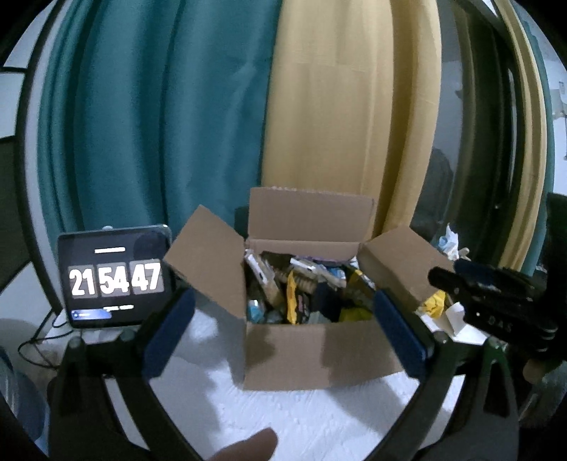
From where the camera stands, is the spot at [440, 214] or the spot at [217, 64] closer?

the spot at [217, 64]

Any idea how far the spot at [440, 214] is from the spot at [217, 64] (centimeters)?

~131.3 cm

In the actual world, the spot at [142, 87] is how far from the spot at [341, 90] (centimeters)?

~36.5 cm

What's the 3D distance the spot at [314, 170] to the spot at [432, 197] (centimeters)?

~100.9 cm

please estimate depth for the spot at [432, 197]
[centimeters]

~101.9 cm

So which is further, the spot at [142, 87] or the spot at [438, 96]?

the spot at [438, 96]

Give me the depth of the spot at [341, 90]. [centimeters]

~32.4 cm

